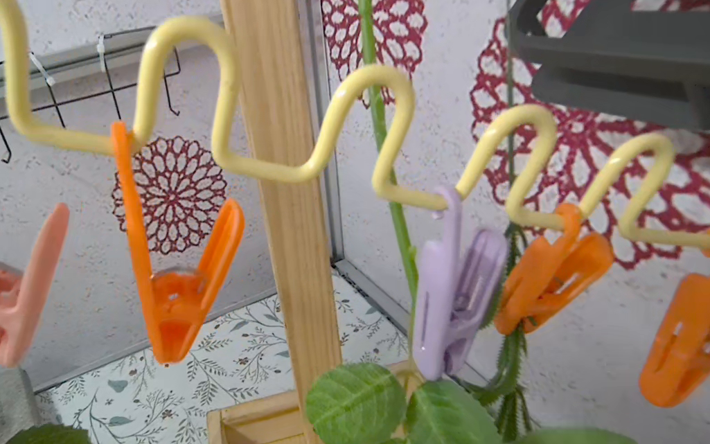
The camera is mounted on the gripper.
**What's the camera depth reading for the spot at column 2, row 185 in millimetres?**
511 mm

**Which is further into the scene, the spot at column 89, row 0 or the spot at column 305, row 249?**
the spot at column 89, row 0

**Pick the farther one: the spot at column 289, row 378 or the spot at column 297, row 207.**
the spot at column 289, row 378

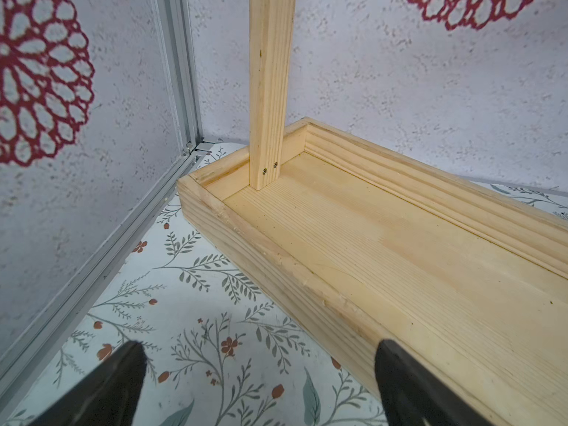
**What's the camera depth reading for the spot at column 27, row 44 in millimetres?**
193 mm

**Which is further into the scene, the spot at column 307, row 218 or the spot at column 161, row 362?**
the spot at column 307, row 218

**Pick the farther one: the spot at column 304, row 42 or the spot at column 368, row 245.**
the spot at column 304, row 42

